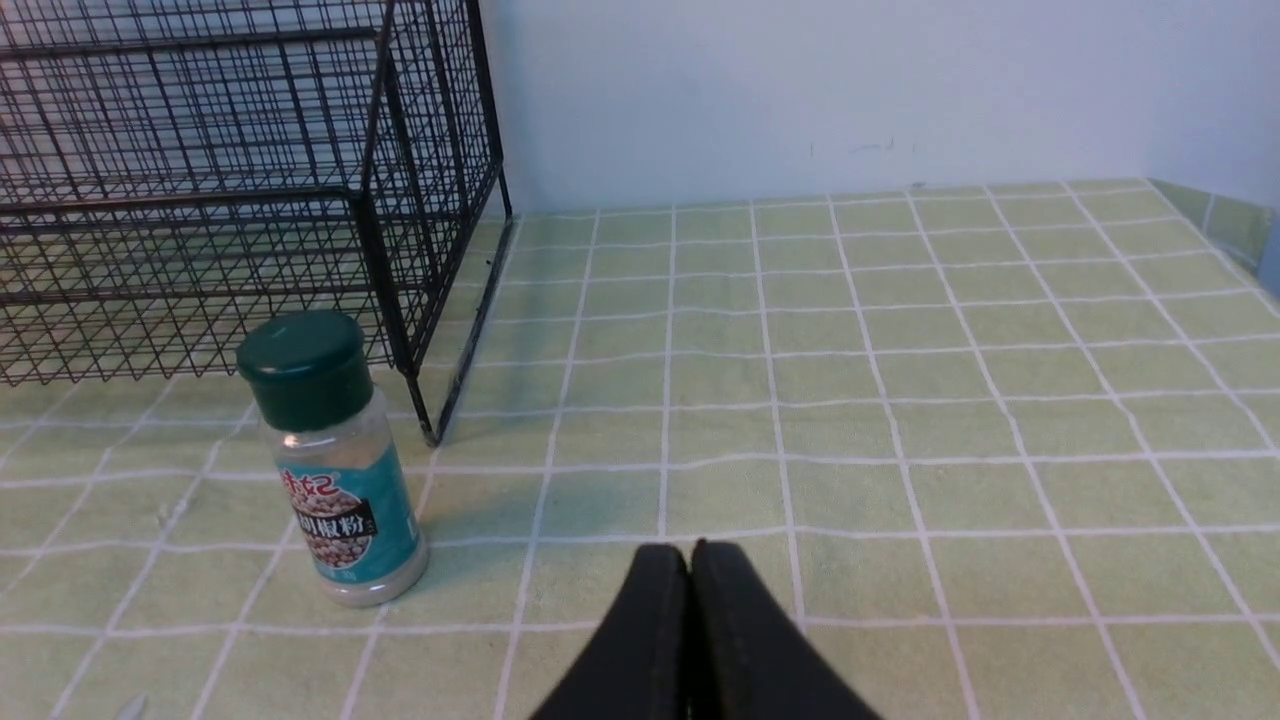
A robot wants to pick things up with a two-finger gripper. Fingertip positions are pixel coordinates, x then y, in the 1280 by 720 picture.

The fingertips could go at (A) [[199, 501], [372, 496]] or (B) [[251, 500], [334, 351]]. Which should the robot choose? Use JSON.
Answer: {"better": "B", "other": "misses"}

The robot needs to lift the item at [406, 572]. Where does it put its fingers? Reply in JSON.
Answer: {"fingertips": [[226, 446], [414, 389]]}

